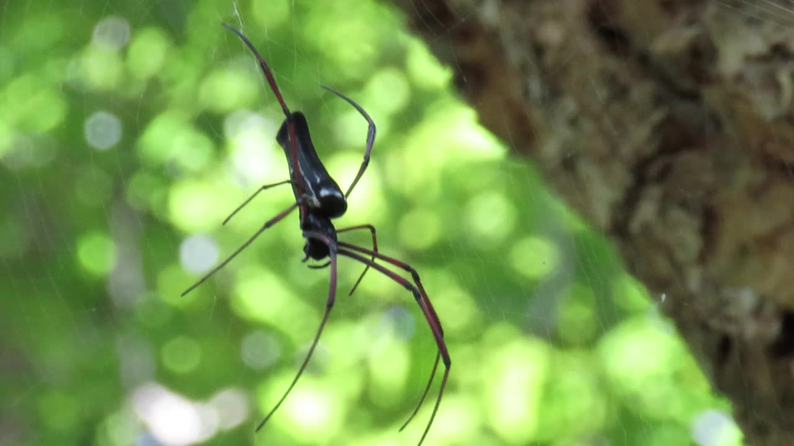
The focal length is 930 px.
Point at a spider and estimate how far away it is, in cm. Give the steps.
Location: (325, 236)
Opposite edges: (223, 23), (427, 432)
Span in pixels = √((427 - 223)² + (432 - 23)²) = 457 px
Actual span ≈ 10.5 cm
Distance from the camera = focal length · actual span / span in pixels = 930 · 10.5 / 457 = 21.4 cm
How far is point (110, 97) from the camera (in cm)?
29.5
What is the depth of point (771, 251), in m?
0.226
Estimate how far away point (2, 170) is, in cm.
31.4
